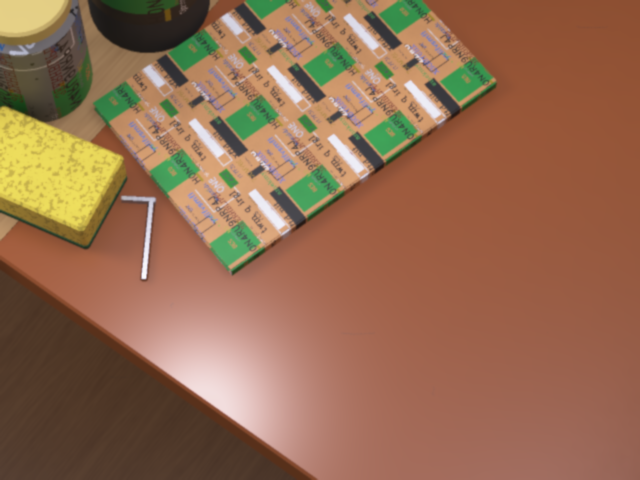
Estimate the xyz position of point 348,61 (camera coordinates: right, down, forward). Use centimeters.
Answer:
(2.0, -12.7, 128.2)

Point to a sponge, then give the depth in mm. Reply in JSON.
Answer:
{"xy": [56, 179], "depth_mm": 1215}

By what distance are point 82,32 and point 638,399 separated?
44.5cm

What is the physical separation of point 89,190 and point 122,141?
0.065 metres

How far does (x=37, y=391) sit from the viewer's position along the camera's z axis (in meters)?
2.141

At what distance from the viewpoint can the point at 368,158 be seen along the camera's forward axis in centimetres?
125.2

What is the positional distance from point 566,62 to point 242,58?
232 mm

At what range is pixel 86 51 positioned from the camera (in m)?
1.241

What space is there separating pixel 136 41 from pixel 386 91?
0.592 feet

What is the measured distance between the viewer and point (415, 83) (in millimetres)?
1276

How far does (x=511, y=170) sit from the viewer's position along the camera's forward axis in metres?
1.262

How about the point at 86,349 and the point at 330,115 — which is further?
the point at 86,349

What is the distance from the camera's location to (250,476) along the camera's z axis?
6.902 ft

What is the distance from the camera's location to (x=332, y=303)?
1220 millimetres

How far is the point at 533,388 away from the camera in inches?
47.17

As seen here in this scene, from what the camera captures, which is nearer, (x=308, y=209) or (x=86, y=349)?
(x=308, y=209)

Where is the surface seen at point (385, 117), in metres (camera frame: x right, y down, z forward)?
(0.046, -0.086, 1.265)

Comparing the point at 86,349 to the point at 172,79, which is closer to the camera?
the point at 172,79
